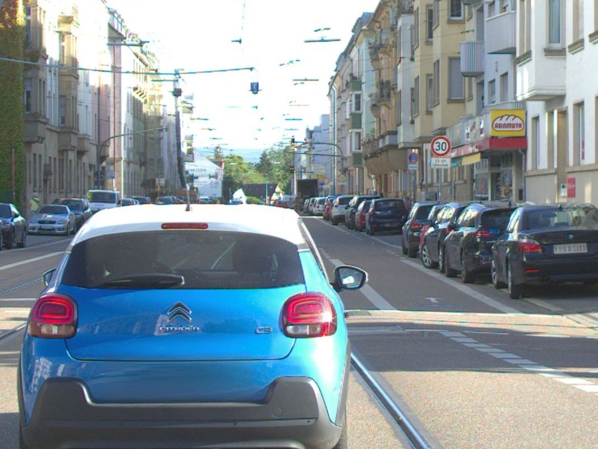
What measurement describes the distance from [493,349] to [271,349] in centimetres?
1139

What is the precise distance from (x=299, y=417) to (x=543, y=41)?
147 ft

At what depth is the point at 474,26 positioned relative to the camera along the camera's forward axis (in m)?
78.1

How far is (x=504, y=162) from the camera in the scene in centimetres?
6987

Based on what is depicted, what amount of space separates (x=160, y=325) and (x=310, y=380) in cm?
77

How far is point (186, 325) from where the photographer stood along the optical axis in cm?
924

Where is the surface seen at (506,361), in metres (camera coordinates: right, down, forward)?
(2.01, 1.32, 18.86)

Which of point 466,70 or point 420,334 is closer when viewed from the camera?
point 420,334

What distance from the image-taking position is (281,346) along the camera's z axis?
9288 millimetres

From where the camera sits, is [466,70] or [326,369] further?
[466,70]

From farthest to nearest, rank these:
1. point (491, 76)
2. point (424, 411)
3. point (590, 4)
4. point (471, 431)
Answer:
point (491, 76) > point (590, 4) > point (424, 411) > point (471, 431)

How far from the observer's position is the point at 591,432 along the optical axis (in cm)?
1303

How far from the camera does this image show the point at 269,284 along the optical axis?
9.49m

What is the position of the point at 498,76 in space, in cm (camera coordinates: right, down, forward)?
(743, -549, 7268)

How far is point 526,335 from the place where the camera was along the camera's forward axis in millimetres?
22385

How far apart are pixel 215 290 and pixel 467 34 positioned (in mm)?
69546

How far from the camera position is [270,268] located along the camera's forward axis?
375 inches

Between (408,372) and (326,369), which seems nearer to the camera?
(326,369)

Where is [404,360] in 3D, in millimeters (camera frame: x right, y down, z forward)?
(1011, 1300, 18681)

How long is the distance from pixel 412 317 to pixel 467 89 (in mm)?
53155

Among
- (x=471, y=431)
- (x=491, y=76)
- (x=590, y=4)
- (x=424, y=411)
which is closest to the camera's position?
(x=471, y=431)

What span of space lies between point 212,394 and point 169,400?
0.81 feet

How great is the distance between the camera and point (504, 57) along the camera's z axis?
71.1 meters
